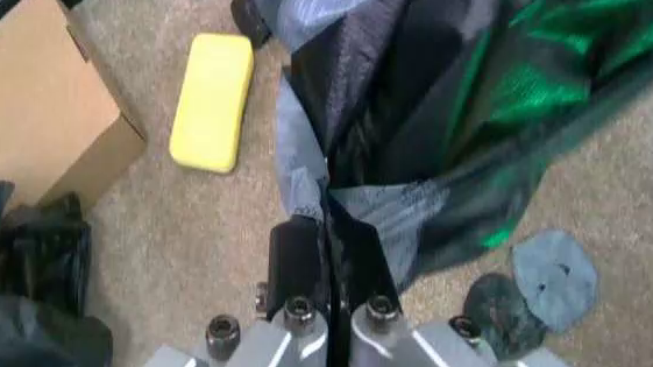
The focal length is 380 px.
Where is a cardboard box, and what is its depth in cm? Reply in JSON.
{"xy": [33, 119], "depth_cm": 38.0}
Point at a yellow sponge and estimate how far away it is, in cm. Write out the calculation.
Pixel: (206, 131)
Edge pixels: (180, 95), (243, 106)
Apparent size = sqrt((243 - 180)^2 + (106 - 95)^2) = 64 px
Real size: about 6.8 cm
Depth = focal length * real size / apparent size = 380 * 6.8 / 64 = 40.4 cm
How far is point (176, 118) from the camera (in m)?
0.387
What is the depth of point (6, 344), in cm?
28.4
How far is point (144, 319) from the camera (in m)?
0.368
